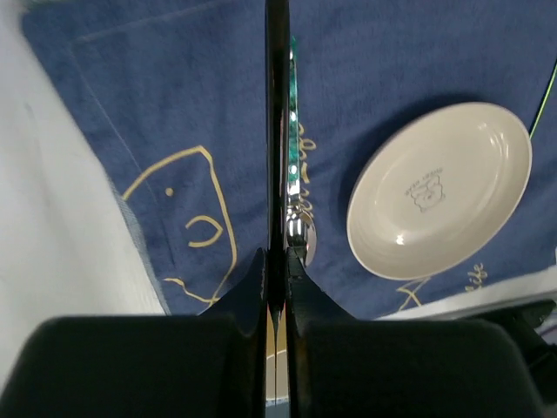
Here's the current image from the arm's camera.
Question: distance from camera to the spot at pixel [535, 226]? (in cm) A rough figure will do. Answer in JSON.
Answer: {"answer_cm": 43}

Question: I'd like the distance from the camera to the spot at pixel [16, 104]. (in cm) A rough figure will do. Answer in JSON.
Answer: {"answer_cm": 22}

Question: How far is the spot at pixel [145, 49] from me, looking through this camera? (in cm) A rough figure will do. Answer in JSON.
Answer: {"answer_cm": 22}

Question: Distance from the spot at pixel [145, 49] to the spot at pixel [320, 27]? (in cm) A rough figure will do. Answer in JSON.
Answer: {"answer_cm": 12}

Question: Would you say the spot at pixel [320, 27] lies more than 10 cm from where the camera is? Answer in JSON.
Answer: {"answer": true}

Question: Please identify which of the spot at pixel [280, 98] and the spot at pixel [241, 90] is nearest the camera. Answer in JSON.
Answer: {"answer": "spot at pixel [280, 98]"}

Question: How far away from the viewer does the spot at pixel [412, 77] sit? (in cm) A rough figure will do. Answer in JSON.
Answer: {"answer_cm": 28}

